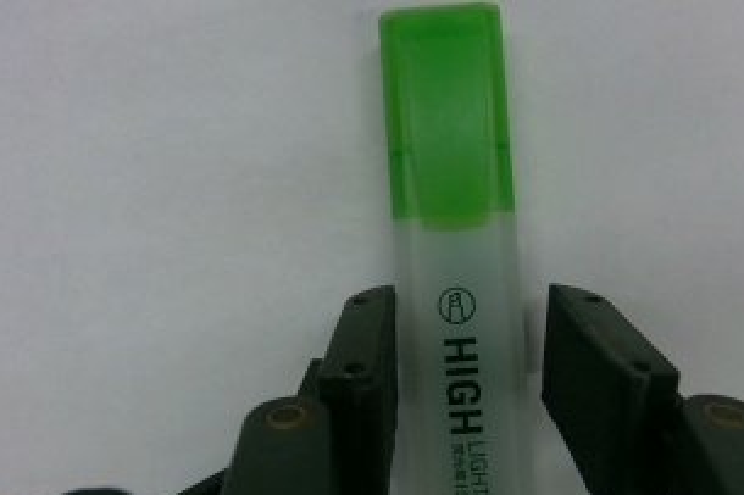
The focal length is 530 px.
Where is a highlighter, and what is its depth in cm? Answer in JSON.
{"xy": [459, 303], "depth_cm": 9.7}
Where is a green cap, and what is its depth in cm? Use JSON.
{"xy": [442, 40], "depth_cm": 10.8}
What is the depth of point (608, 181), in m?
0.120
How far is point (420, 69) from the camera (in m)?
0.109
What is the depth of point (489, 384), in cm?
9.8
